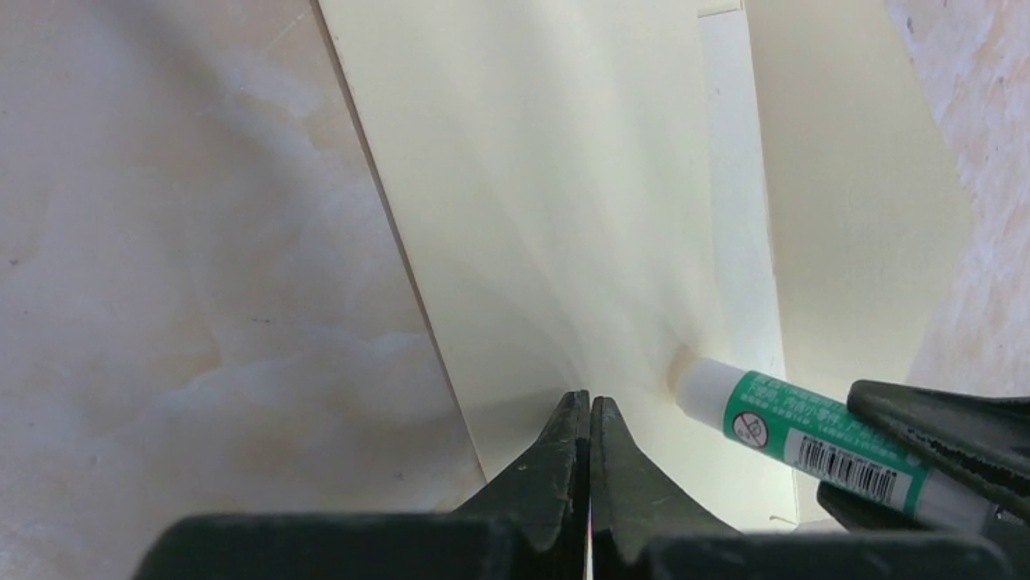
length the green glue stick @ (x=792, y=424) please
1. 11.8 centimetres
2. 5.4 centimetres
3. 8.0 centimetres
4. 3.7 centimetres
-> 3.
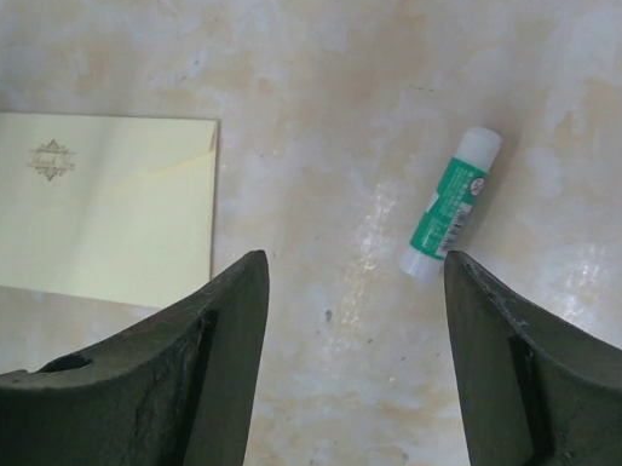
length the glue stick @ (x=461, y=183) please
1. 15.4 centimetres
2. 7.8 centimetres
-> 2.
